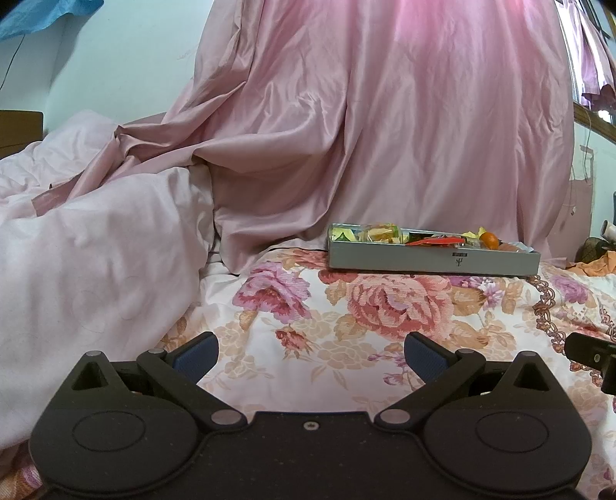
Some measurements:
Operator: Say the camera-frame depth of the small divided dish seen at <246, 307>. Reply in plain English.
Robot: I can't tell, because I don't see any small divided dish.
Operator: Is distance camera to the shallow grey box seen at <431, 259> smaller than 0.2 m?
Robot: No
